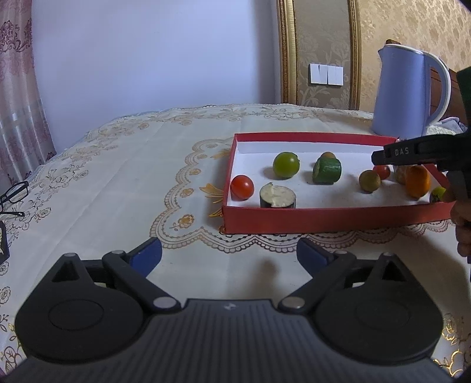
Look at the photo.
If the blue kettle were packed so it is in the same image column as the red tomato at pixel [243, 188], would that mean pushing it right?
No.
Suppose the robot is aiming for the blue kettle but is positioned above the green tomato at pixel [287, 161] by mistake. To fix this, should it move left or right?
Right.
Assuming the red tomato at pixel [243, 188] and the blue kettle were identical in real size, which would cover more pixels, the red tomato at pixel [243, 188] or the blue kettle?
The red tomato.
Under the rule 'ignore the red tomato at pixel [243, 188] unless it is the nearer of it and the blue kettle to the lens', is the red tomato at pixel [243, 188] ignored?
No.
Reading the picture as a north-up map, is the red tomato at pixel [243, 188] further north than the blue kettle?
No.
